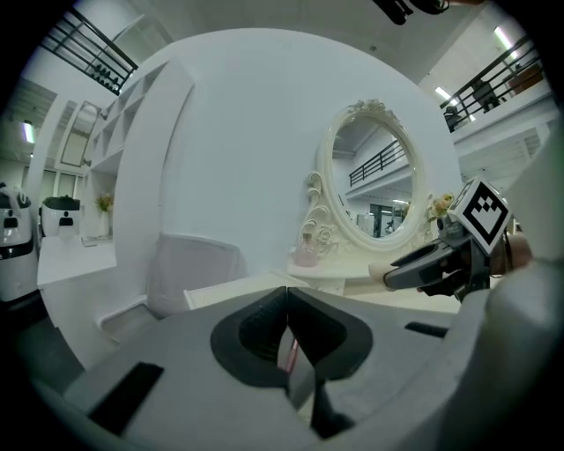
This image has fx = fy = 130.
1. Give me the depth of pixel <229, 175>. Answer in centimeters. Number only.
52.5
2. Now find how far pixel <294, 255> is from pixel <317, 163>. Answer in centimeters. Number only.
35.7
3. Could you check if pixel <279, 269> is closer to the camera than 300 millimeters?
no
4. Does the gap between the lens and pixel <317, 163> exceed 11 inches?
yes
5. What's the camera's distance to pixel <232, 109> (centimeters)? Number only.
51.6
